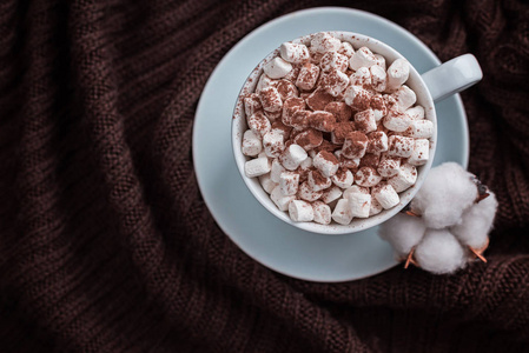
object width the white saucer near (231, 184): 6in.
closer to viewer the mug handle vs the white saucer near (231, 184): The mug handle.
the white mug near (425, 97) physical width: 4in.
